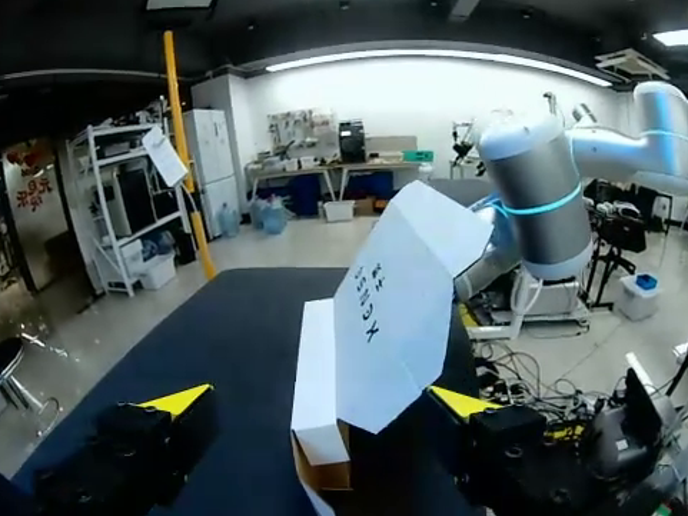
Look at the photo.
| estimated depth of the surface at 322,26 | 360.6 centimetres. |
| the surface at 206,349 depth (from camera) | 52.8 centimetres. |
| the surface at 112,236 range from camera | 229.3 centimetres. |
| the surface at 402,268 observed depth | 23.1 centimetres. |
